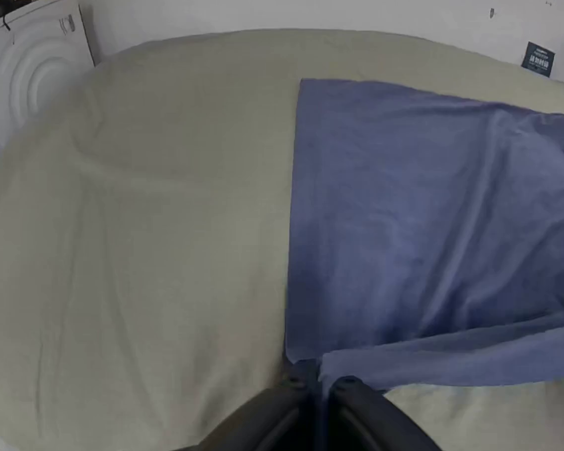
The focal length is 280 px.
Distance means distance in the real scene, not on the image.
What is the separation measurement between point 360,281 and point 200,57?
660 millimetres

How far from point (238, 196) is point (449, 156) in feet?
0.762

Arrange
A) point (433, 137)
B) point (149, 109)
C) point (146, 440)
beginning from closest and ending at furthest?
1. point (146, 440)
2. point (433, 137)
3. point (149, 109)

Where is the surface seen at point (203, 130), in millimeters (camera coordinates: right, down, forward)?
(-99, -117, 331)

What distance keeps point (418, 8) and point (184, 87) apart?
0.917 meters

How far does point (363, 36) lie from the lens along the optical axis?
29.30 inches

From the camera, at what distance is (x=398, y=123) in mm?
320

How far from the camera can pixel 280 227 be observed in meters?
0.223

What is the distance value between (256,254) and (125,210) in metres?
0.145

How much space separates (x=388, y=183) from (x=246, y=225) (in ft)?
0.436

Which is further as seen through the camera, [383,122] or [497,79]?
[497,79]

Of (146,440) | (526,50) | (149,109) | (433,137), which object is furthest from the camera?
(526,50)

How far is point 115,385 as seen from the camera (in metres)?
0.150

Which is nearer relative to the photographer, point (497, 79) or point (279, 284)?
point (279, 284)

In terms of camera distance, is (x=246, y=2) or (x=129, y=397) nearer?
(x=129, y=397)

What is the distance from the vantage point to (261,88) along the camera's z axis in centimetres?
41.1

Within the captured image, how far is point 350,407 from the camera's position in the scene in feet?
0.232

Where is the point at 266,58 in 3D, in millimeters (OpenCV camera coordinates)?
(-42, -353, 535)

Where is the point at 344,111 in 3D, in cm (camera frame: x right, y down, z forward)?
(7.7, -14.9, 34.0)

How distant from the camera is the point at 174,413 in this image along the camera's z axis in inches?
5.46

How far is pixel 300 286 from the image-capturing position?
18.8 centimetres

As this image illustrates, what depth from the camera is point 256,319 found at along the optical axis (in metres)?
0.176

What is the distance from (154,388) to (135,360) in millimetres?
24
